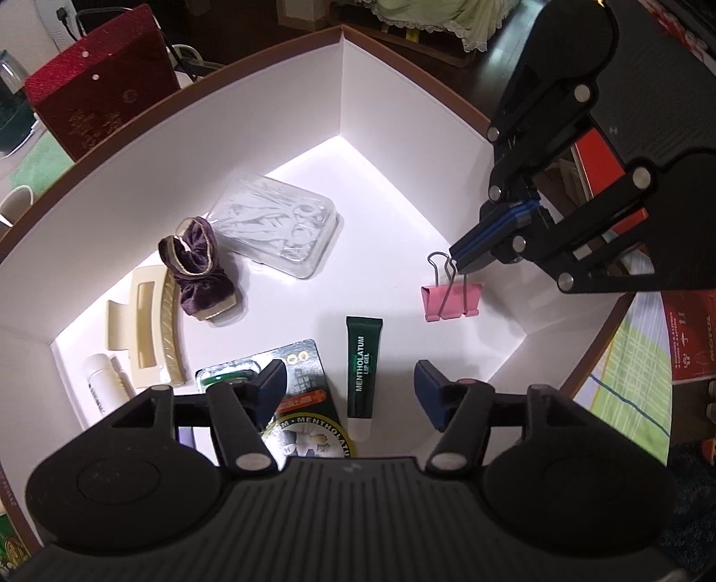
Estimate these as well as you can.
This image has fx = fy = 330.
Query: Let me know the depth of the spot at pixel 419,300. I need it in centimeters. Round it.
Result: about 24 cm
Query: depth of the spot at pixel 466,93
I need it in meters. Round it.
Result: about 1.39 m
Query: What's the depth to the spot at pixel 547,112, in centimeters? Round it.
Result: about 11 cm
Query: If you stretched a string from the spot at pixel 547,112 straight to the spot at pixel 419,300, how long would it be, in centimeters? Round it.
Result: about 16 cm
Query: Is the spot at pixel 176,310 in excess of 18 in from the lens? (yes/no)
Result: no
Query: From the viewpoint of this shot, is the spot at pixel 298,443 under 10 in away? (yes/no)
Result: yes
